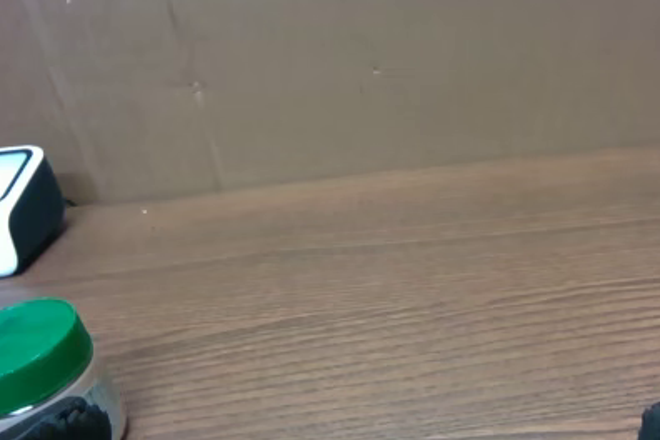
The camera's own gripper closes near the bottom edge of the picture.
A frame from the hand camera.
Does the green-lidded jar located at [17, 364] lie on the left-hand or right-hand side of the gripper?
Left
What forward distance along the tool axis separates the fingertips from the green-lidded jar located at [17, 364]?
Roughly 0.14 m
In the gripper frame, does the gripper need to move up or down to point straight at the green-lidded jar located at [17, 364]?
Down
